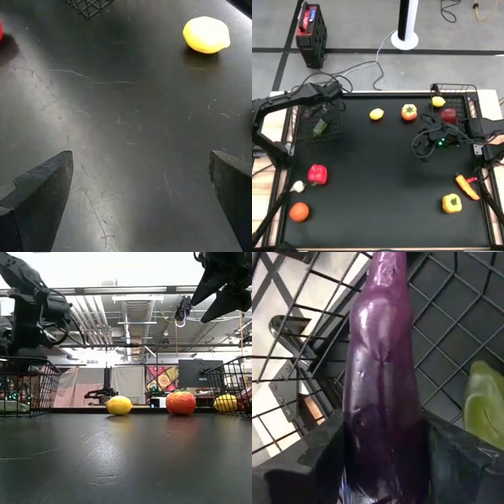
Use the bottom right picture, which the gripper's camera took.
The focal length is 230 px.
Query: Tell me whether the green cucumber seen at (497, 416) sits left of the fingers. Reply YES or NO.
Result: NO
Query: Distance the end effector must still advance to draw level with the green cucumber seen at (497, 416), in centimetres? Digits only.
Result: 3.7
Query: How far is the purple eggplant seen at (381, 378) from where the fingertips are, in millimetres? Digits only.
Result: 35
